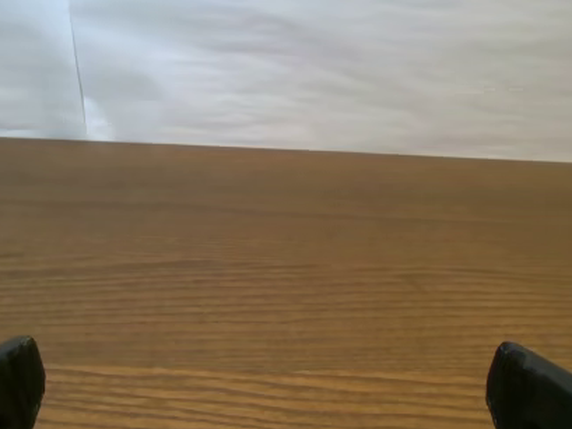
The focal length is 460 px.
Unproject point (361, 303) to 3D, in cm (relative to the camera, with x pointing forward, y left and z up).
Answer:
(38.1, -6.2, -7.4)

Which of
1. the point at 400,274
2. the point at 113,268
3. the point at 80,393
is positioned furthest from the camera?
the point at 400,274

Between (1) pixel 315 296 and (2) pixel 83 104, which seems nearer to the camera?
(1) pixel 315 296

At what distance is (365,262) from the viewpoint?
1.418ft

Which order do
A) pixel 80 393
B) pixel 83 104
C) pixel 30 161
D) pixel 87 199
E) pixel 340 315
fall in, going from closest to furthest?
pixel 80 393
pixel 340 315
pixel 87 199
pixel 30 161
pixel 83 104

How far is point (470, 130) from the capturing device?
648 mm

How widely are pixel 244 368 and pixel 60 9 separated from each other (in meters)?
0.480

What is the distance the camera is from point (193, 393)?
29.2 cm

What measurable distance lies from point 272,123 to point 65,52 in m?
0.276

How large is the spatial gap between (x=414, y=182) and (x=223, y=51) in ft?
0.958

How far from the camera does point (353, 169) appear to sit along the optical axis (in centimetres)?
60.8

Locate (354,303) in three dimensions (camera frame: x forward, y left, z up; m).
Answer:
(0.380, -0.056, -0.074)

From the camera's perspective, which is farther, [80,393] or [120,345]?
[120,345]

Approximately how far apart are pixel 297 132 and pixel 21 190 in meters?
0.350

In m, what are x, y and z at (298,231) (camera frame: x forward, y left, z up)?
(0.468, -0.012, -0.017)

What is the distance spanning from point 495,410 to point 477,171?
0.587m

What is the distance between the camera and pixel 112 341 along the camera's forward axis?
32.3cm

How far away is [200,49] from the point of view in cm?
56.9

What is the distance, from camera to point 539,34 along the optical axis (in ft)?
1.922

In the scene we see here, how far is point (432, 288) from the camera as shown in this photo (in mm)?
408

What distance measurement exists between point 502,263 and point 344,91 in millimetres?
293

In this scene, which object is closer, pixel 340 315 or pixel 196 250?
pixel 340 315

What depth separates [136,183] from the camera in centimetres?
52.9
